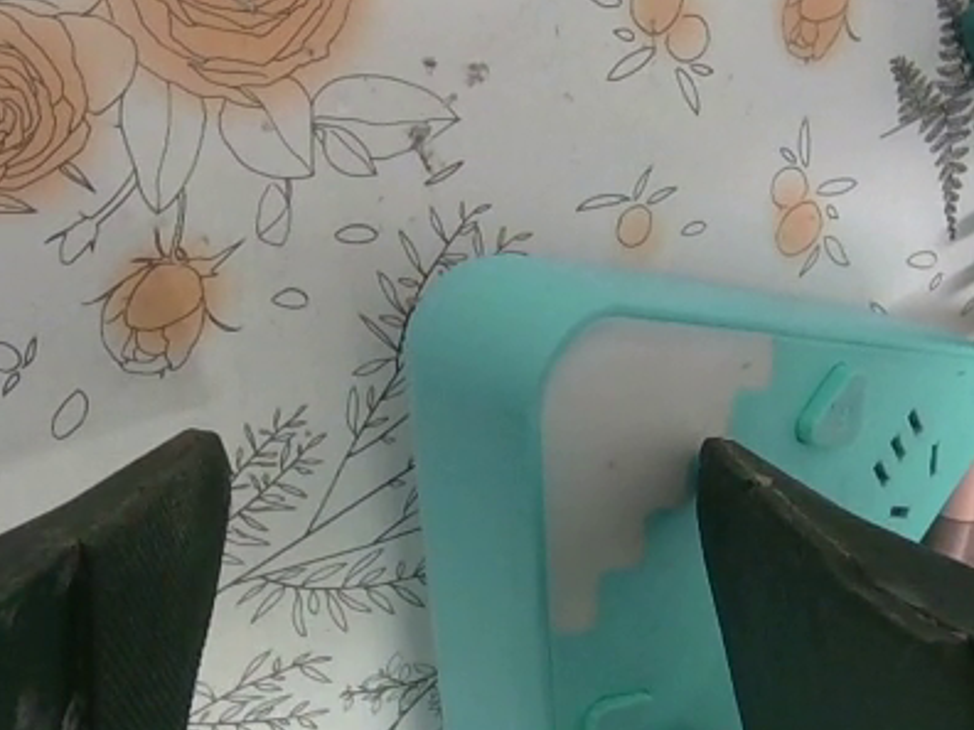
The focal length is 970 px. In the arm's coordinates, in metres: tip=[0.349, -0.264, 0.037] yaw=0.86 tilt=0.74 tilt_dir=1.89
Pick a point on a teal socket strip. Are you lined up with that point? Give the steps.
Teal socket strip: at (657, 482)
Going straight down, the gripper lands at: (456, 455)
Error right in the picture ≈ 0.027 m
Error up in the picture ≈ -0.003 m
Picture right, in the arm's axes = (cos(yaw), sin(yaw)) = (cos(0.86), sin(0.86)) = (0.652, 0.758)
Picture up, in the arm's axes = (-sin(yaw), cos(yaw)) = (-0.758, 0.652)
Move = error right * picture right + error up * picture up = 0.027 * (0.652, 0.758) + (-0.003) * (-0.758, 0.652) = (0.020, 0.019) m
Goal = tip + move = (0.349, -0.264) + (0.020, 0.019) = (0.369, -0.245) m
Length of the move = sqrt(0.020^2 + 0.019^2) = 0.028 m
Lined up (within 0.02 m)? 0.028 >= 0.02, so no
